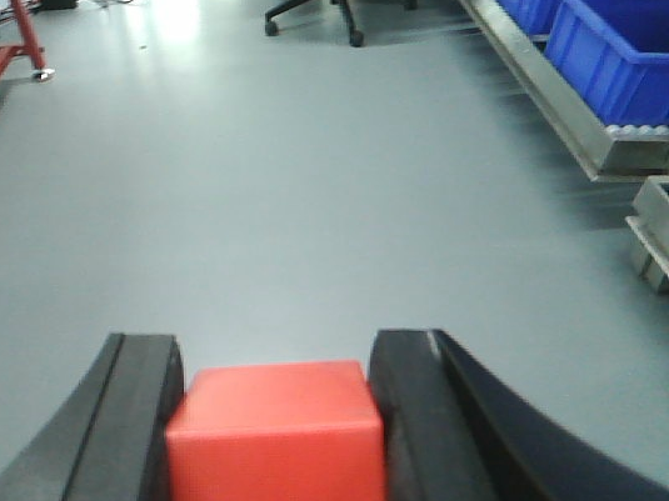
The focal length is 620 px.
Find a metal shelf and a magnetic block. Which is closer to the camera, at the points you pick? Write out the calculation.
Metal shelf: pixel (532, 75), depth ≈ 150.9 cm
Magnetic block: pixel (278, 451), depth ≈ 10.0 cm
Comparison: 10.0 < 150.9
Answer: magnetic block
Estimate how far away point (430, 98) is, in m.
2.030
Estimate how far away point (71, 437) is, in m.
0.095
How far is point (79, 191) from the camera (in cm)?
184.8
